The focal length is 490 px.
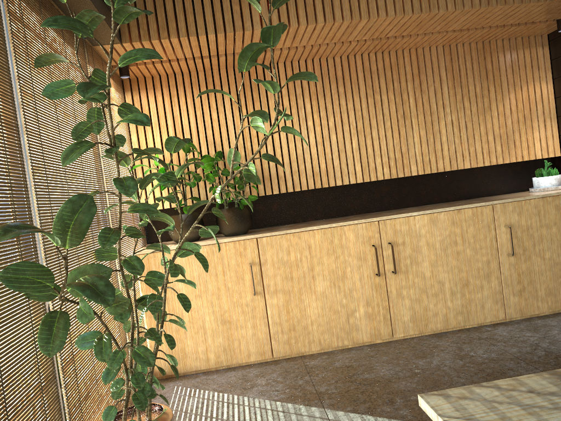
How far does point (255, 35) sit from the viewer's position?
4336mm

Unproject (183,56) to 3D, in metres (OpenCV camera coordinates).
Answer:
(-0.93, -1.47, 4.64)

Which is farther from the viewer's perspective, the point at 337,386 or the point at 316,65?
the point at 316,65

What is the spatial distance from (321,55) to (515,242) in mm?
2845

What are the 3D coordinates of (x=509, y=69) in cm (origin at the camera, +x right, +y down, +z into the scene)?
(265, -163, 563)

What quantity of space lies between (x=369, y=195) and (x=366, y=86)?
1251 millimetres

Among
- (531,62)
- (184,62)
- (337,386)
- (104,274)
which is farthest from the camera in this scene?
(531,62)

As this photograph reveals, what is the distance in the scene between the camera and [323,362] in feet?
15.1

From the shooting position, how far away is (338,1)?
426 centimetres

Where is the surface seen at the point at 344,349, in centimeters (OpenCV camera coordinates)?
(65, 140, 488)

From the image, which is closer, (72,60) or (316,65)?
(72,60)

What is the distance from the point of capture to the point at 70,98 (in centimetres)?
330

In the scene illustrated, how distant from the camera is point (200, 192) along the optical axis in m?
5.30

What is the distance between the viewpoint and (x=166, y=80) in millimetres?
5236

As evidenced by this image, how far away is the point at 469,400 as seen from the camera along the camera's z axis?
151 cm

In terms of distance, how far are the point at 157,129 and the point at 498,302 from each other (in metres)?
4.03

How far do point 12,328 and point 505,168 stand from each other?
5.51 meters

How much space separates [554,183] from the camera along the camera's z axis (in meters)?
5.42

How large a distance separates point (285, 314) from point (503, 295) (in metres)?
2.30

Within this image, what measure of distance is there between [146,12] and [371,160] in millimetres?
3861

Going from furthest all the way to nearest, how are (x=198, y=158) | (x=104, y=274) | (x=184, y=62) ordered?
(x=198, y=158), (x=184, y=62), (x=104, y=274)

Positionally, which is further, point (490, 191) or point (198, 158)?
point (490, 191)

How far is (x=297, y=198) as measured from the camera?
18.4 feet
